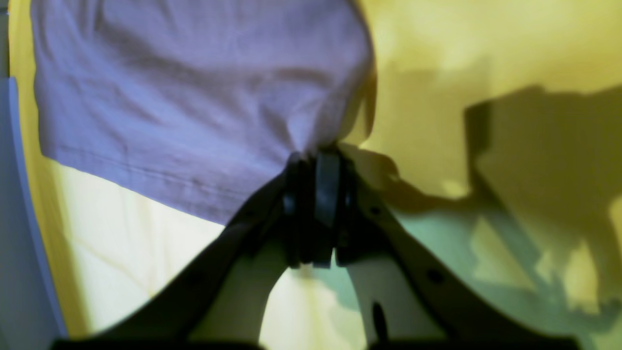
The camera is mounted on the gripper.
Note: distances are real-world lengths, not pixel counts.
<question>The spot at pixel column 191, row 208 is how far from the spot at pixel column 257, row 36?</question>
<answer>About 11.8 cm</answer>
<question>Work out whether the spot at pixel column 353, row 116 or the spot at pixel column 508, row 170 is the more distant one.</question>
<answer>The spot at pixel column 353, row 116</answer>
<question>Is the spot at pixel column 222, row 110 farther from the camera than the spot at pixel column 55, row 152, or is it the other way around?</question>
<answer>The spot at pixel column 55, row 152</answer>
